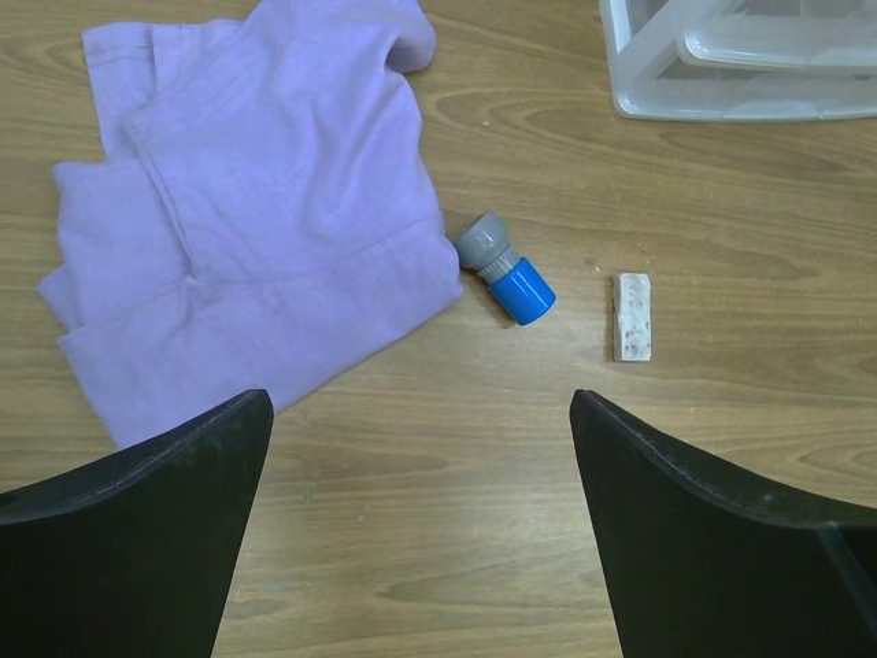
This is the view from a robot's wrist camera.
How far is the blue-and-grey stubby marker beyond where the jaws currently end, along the gripper axis? 5.6 inches
fingers to the purple cloth seen at (254, 243) how far 6.2 inches
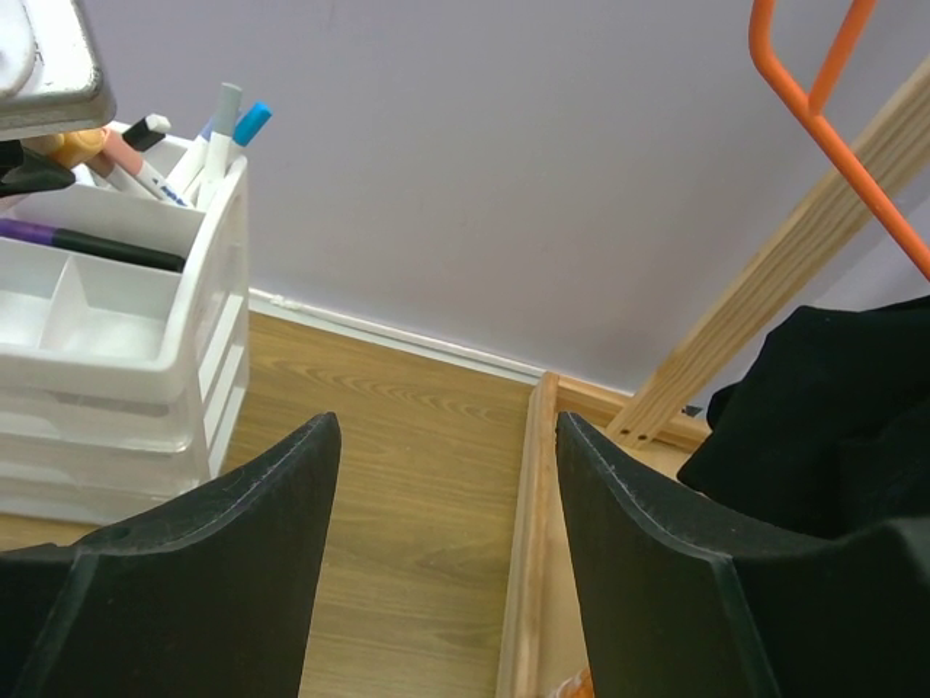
How far is the blue cap seen at (256, 117) beyond where the jaws currently end, along the gripper axis? 11.1 inches
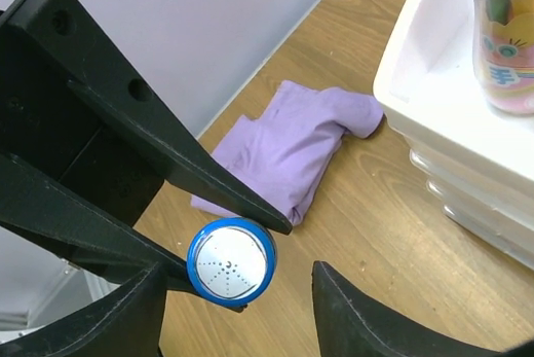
How far is the white organiser seen at (508, 169) beyond where the jaws currently end, along the gripper axis? 2.5 inches
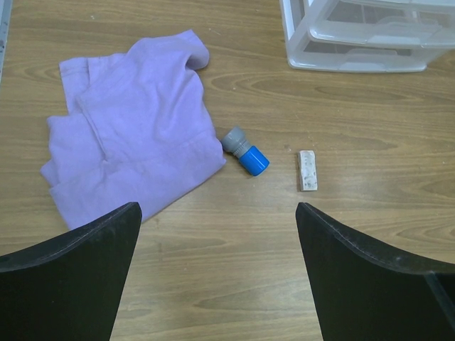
How far is the blue-and-grey stubby marker seen at (236, 143) beyond where the jaws currently end, along the gripper axis? 6.5 inches
